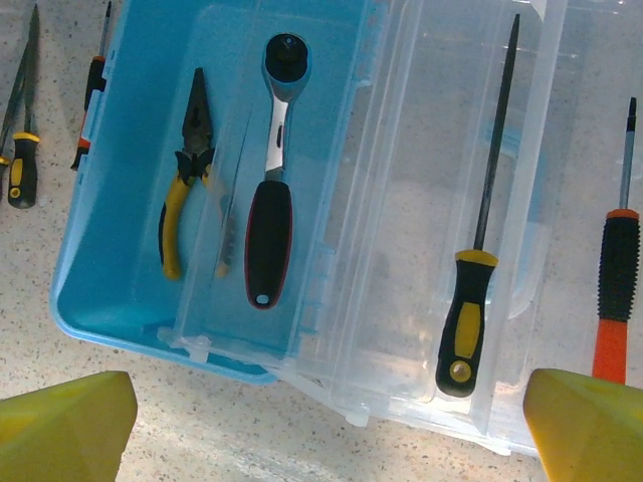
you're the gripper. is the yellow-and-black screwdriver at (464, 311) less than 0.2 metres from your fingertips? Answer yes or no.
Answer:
Yes.
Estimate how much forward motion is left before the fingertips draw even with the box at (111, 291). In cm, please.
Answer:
Something like 16.3 centimetres.
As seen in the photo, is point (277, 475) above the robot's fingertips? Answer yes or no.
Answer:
No.
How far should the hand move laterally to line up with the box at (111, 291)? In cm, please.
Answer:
It's 15.1 centimetres to the left.
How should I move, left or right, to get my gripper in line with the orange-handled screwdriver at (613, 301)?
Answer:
Right!
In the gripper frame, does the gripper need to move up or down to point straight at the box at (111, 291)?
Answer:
In the gripper's own frame, the vertical direction toward the box at (111, 291) is down.
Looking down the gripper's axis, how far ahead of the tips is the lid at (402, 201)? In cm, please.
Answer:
20.5 centimetres along the approach axis.
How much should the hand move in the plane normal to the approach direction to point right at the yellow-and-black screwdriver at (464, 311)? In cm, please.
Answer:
Move the gripper 5.6 centimetres to the right and 2.4 centimetres down.
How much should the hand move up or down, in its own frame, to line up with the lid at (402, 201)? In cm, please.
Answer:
The TCP, moving up or down in the end effector's frame to center on the lid at (402, 201), needs to go 2.7 centimetres down.
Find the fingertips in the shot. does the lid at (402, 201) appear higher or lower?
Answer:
In the shot, the lid at (402, 201) appears higher than the fingertips.
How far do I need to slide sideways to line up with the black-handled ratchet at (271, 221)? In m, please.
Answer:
My estimate is 0.029 metres to the left.
